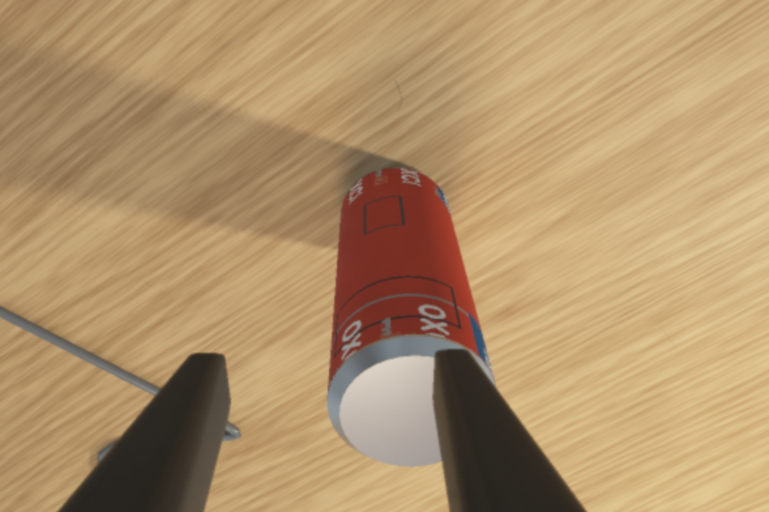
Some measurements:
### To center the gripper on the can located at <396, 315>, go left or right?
Right for the can located at <396, 315>.

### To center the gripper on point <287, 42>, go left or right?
Left for point <287, 42>.

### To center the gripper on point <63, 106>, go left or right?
Left for point <63, 106>.

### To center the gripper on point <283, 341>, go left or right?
Left for point <283, 341>.

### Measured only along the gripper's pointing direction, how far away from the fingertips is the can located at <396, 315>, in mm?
87 mm along the approach axis.

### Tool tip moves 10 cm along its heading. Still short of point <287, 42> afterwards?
Yes

